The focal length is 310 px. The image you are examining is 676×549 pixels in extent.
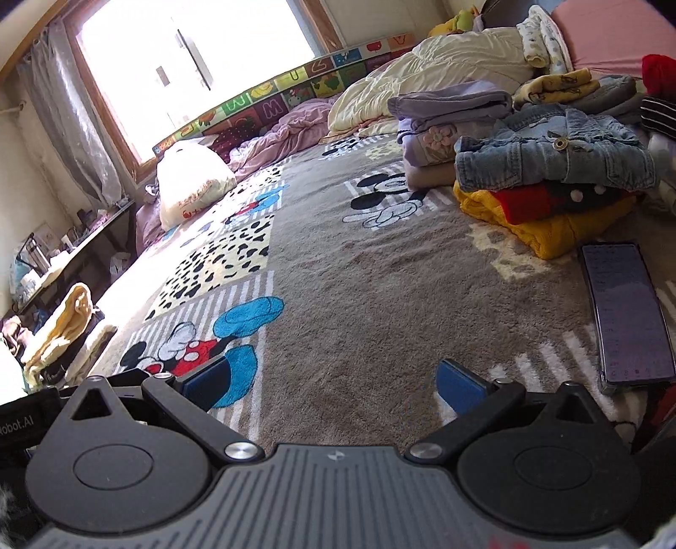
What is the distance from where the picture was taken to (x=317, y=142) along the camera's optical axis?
1286mm

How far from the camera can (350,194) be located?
2.013 ft

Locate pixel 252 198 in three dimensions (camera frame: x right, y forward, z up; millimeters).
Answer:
(-254, 937, 270)

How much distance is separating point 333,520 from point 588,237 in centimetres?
33.9

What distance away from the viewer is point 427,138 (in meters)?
0.44

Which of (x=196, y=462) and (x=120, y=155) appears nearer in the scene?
(x=196, y=462)

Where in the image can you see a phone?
(625, 313)

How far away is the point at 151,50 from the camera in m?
1.30

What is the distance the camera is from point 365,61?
57.13 inches

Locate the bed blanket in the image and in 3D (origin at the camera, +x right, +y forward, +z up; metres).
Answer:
(359, 270), at (0.032, 0.396, 0.017)

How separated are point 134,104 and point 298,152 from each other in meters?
1.28

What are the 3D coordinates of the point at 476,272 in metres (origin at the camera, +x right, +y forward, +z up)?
(0.147, 0.301, 0.013)

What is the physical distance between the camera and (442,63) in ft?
2.47

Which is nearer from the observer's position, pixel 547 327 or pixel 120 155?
pixel 547 327

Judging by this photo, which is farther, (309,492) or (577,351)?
(577,351)

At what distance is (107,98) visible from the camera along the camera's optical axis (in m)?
1.38

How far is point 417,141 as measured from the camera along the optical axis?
0.45 meters

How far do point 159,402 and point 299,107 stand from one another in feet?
5.49

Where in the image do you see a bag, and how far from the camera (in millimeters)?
[190, 186], 1164 millimeters

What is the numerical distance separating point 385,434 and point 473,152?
268 millimetres
